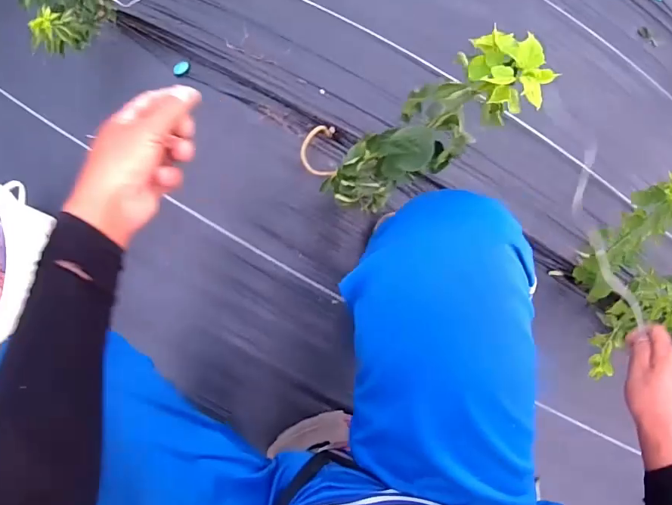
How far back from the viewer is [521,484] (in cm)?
37.1

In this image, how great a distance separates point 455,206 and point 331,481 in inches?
11.06

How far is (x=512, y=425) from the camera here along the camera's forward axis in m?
0.34

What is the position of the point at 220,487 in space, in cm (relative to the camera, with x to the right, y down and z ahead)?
(-10.7, 21.1, 37.2)

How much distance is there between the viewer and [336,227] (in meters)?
0.76

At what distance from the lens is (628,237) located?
59.7 cm

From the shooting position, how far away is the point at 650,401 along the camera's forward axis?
0.36 metres

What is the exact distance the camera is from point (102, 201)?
284mm

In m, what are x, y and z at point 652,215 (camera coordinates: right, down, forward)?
(0.408, -0.048, 0.499)

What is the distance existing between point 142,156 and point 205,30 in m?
0.57

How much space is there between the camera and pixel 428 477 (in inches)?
13.82

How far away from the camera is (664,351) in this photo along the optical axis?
39.4 centimetres

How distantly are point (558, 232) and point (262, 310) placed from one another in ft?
1.76

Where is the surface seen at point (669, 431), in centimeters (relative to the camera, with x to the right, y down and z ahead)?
(32.9, 18.1, 35.0)

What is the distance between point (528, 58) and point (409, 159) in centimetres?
19.3

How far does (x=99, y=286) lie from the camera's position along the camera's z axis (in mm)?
283

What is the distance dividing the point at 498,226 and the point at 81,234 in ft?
0.97
